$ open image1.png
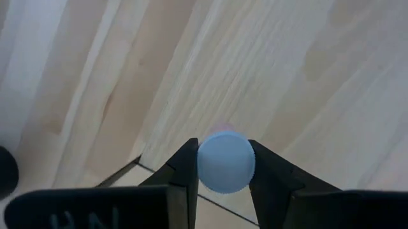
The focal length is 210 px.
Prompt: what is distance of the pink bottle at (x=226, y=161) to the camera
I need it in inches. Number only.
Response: 3.6

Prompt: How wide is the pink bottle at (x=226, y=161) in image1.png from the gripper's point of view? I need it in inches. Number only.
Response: 1.0

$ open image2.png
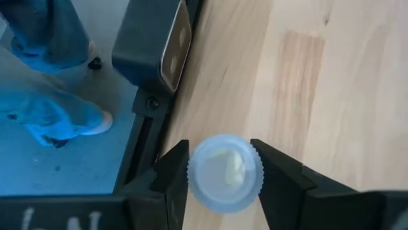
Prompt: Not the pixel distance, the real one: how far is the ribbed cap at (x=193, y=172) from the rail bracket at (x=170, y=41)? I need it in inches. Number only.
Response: 2.5

